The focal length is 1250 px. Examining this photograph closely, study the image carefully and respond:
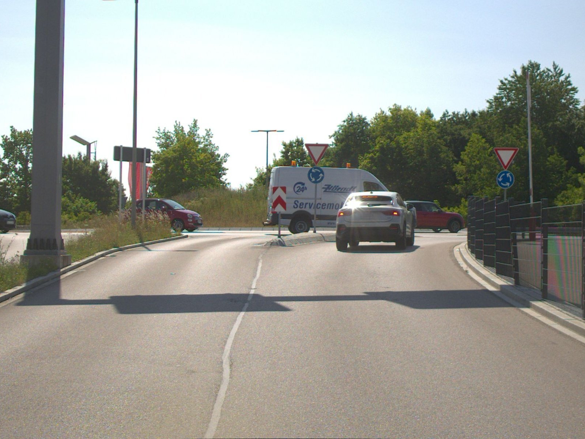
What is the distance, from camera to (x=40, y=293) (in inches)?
776

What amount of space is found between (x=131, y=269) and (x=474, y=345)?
1354 cm

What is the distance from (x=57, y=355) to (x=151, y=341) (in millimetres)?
1252

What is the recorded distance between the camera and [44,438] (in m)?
8.15

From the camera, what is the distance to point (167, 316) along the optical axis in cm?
1594

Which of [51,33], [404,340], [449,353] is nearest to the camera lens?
[449,353]

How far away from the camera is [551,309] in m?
15.8

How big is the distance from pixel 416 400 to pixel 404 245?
912 inches

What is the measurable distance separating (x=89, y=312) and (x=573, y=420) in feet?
30.4

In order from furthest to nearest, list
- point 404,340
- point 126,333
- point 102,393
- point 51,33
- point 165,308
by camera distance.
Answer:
point 51,33
point 165,308
point 126,333
point 404,340
point 102,393

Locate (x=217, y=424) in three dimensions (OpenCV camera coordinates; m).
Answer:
(-0.51, 1.39, 8.57)

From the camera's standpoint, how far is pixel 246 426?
8398 millimetres

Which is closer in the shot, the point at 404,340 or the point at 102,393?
the point at 102,393

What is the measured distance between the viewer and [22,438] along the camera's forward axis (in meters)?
8.12

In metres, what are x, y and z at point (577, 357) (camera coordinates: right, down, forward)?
(2.67, 1.28, 11.77)

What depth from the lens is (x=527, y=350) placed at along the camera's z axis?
12327 millimetres

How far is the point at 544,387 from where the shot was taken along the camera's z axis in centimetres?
1006

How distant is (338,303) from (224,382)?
7185 mm

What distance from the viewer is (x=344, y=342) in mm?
13123

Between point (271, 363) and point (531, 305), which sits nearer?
point (271, 363)

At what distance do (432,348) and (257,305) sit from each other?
5150 mm

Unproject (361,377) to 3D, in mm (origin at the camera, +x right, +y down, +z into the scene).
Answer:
(584, 1338, 10715)
